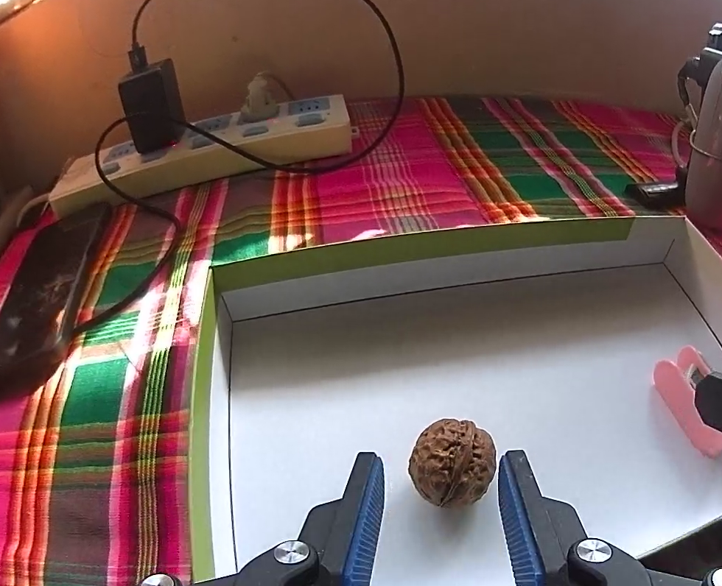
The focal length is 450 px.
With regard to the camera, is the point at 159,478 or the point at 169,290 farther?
the point at 169,290

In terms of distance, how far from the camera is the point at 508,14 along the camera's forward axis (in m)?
0.367

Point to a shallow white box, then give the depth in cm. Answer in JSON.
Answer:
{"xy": [439, 260], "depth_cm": 20.0}

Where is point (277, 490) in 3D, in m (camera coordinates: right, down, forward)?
(-0.032, 0.069, 0.149)

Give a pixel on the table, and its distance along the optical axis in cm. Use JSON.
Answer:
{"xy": [409, 172], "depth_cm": 30.6}

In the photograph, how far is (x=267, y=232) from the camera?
259mm

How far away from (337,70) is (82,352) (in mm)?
331

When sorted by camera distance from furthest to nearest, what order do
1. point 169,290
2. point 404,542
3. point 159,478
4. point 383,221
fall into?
point 383,221 → point 169,290 → point 159,478 → point 404,542

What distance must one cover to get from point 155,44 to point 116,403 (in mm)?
345

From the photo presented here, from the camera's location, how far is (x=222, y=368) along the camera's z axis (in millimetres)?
180

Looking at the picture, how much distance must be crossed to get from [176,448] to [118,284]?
0.420 ft

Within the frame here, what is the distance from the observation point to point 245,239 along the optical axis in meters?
0.259

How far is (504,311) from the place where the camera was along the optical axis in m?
0.201

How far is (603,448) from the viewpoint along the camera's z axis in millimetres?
148

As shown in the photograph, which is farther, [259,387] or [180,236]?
[180,236]

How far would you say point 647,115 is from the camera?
1.351ft

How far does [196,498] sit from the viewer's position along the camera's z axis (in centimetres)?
11.8

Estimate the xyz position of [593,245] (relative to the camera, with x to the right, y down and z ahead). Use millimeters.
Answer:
(114, -26, 204)

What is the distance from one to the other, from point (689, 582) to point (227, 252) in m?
0.254
